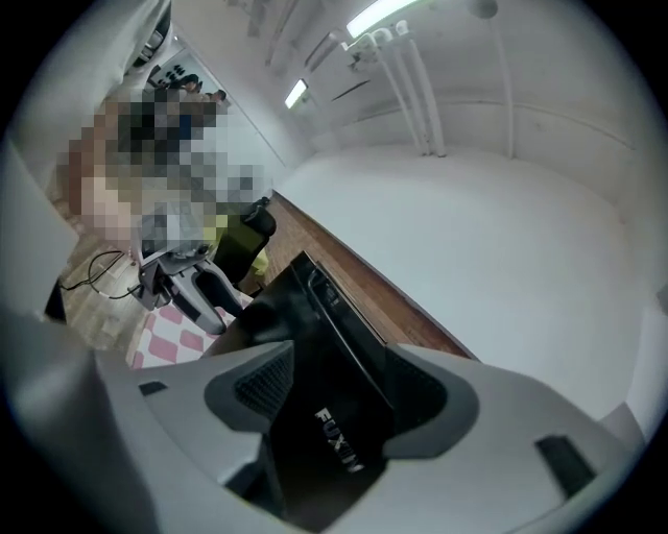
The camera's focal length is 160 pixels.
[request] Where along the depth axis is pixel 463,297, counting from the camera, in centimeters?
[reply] 60.3cm.
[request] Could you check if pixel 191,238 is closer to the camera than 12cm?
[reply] No.
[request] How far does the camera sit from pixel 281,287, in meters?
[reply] 0.159m.
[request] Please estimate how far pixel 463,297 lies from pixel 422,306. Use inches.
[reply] 7.9in.
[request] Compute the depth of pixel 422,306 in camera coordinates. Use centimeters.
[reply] 68.7cm.
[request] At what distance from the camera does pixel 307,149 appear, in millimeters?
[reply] 4159mm.
